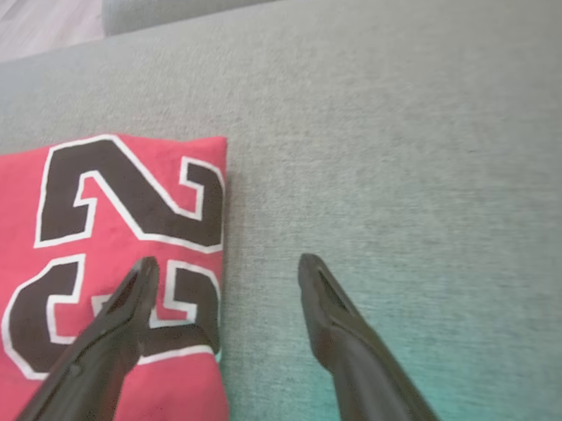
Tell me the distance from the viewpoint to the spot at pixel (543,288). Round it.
Its depth is about 12cm.

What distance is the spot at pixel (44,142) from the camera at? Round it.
About 20cm from the camera.

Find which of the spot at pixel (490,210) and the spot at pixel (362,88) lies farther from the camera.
That's the spot at pixel (362,88).

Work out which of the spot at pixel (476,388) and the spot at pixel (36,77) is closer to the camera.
The spot at pixel (476,388) is closer.

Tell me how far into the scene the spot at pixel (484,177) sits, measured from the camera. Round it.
Somewhere near 15cm.

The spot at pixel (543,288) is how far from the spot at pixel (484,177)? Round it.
Looks like 5cm.

